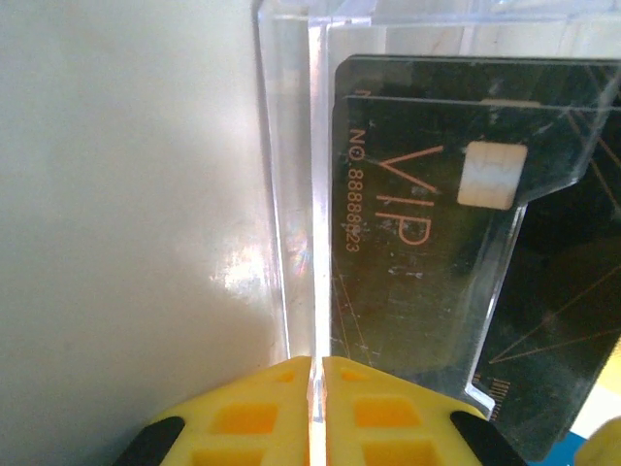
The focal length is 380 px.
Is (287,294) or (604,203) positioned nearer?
(604,203)

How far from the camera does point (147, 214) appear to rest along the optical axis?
53mm

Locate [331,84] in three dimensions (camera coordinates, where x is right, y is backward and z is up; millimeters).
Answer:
(4, -66, 26)

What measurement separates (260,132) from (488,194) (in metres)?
0.041

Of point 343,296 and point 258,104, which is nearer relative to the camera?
point 258,104

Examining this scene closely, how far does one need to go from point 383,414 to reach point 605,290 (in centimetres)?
4.7

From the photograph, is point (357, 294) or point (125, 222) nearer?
point (125, 222)

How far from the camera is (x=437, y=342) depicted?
8.5 cm

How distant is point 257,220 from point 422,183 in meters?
0.031

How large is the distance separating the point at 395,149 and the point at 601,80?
3.0 centimetres

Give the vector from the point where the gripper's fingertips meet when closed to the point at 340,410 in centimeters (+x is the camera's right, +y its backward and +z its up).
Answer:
(0.3, 2.9, 0.5)

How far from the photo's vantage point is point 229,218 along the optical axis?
0.217ft

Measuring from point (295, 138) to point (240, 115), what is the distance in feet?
0.043

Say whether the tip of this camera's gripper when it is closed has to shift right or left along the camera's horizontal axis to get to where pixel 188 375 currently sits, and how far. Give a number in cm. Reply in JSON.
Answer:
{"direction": "left", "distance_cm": 2.4}

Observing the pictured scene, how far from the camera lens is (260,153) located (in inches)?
2.62

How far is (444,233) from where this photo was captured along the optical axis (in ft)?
0.237

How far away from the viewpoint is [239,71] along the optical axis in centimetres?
5.8

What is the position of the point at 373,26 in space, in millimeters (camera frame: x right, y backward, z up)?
(11, -68, 37)

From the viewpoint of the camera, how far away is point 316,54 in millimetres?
66

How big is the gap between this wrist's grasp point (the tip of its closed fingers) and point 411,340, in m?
0.025

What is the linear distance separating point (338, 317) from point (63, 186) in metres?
0.064

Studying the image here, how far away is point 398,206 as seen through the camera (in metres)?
0.072

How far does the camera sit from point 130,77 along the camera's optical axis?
4.5 cm

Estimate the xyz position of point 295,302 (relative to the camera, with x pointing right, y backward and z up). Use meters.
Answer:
(-0.004, -0.089, -0.016)
